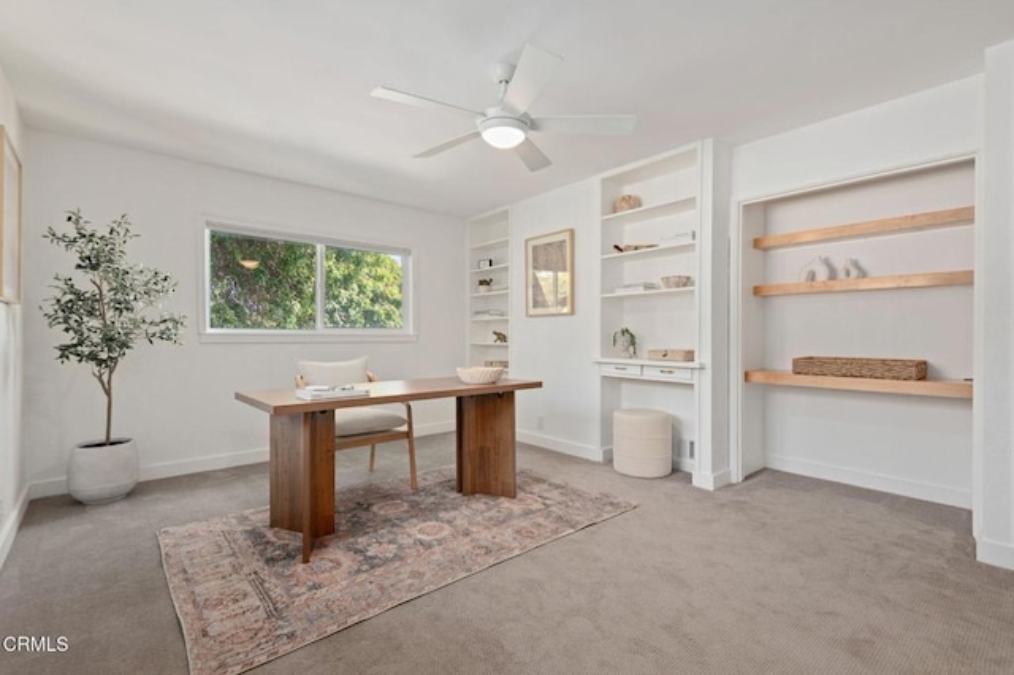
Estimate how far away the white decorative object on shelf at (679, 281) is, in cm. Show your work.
Edges: (661, 282), (693, 280)
Actual size: about 25.3 cm
Size in the image = sqrt((693 - 661)^2 + (282 - 280)^2) = 32 px
Focal length: about 490 px
Distance from the camera = focal length * actual size / size in the image = 490 * 25.3 / 32 = 387.4 cm
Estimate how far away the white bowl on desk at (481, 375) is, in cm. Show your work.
Edges: (456, 374), (504, 374)
Actual size: about 29.7 cm
Size in the image = 504 - 456 = 48 px
Distance from the camera = focal length * actual size / size in the image = 490 * 29.7 / 48 = 303.2 cm
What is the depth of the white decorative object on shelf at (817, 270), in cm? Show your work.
Edges: (798, 274), (836, 274)
Actual size: about 27.1 cm
Size in the image = 836 - 798 = 38 px
Distance from the camera = focal length * actual size / size in the image = 490 * 27.1 / 38 = 349.4 cm
